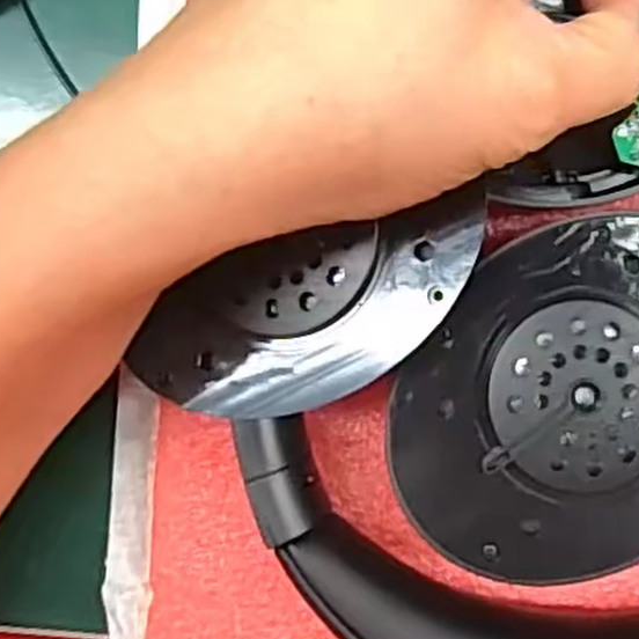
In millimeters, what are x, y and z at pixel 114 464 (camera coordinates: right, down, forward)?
(-50, 35, 250)

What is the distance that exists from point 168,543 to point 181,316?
2.61 inches

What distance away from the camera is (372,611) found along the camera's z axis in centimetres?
21.0

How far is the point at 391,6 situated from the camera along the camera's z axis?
0.475 feet

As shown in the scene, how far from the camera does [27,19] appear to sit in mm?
245

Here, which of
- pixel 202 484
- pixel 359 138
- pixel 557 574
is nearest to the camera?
pixel 359 138

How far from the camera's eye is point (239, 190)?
15.4cm

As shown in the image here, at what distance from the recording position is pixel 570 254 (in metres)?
0.201

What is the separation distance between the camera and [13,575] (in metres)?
0.248

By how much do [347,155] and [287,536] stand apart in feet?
0.316

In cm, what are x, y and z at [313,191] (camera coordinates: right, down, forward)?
(-0.1, -2.2, 15.6)

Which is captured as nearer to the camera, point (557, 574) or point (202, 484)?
point (557, 574)

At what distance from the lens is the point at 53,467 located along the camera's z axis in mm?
247

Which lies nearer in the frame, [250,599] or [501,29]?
[501,29]

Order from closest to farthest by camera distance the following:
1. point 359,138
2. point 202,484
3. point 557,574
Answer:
point 359,138 → point 557,574 → point 202,484

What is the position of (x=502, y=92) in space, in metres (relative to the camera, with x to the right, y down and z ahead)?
(0.032, -0.040, 0.154)

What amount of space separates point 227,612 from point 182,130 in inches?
5.31

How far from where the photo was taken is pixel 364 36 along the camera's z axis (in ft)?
0.476

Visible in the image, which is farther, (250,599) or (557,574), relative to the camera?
(250,599)

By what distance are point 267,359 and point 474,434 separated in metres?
0.048

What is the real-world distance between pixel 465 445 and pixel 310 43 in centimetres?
9.9

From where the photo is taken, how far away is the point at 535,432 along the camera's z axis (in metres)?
0.198

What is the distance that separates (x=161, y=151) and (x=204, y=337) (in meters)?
0.061
